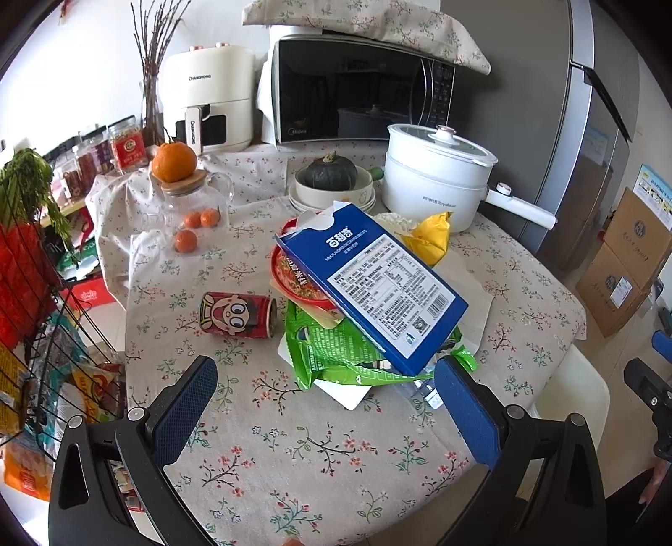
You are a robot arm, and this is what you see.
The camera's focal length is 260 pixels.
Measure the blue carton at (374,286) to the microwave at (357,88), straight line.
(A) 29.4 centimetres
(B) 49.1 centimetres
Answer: (B)
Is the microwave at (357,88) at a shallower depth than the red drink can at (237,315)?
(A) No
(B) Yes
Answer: (A)
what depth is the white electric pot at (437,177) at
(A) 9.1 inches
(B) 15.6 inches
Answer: (B)
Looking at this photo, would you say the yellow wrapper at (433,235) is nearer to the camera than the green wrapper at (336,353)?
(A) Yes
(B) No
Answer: (B)
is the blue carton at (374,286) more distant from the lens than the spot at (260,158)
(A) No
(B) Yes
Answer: (A)
